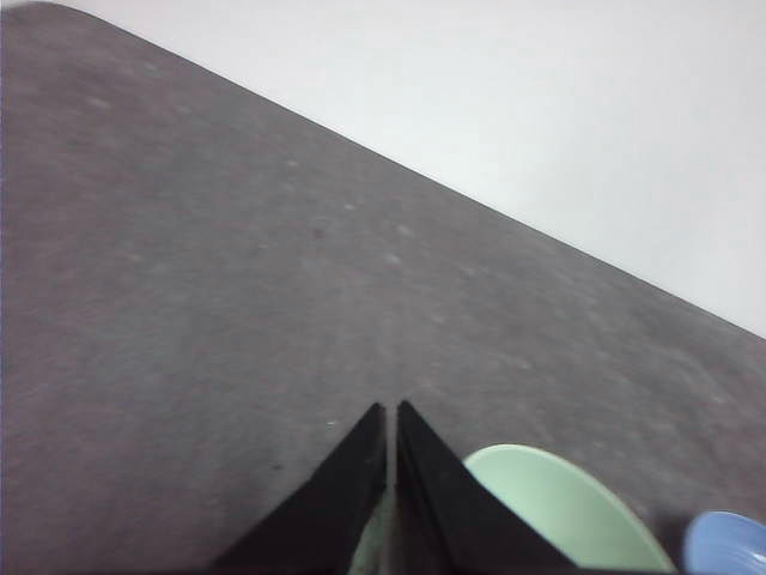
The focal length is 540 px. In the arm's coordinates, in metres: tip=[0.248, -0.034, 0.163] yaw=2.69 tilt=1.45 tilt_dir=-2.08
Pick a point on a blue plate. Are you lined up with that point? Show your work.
Blue plate: at (724, 544)
Where the gripper would land if lowered straight down: below the image
Offset right in the image ≈ 0.326 m
Offset up in the image ≈ 0.159 m
Image right, in the arm's axes = (cos(yaw), sin(yaw)) = (cos(2.69), sin(2.69)) = (-0.900, 0.436)
Image up, in the arm's axes = (-sin(yaw), cos(yaw)) = (-0.436, -0.900)
Move = offset right × image right + offset up × image up = 0.326 × (-0.900, 0.436) + 0.159 × (-0.436, -0.900) = (-0.363, -0.001) m
New position = tip + move = (0.248, -0.034) + (-0.363, -0.001) = (-0.115, -0.035) m
Length of the move = √((-0.363)² + (-0.001)²) = 0.363 m
Lined up (within 0.02 m)? 0.363 ≥ 0.02, so no
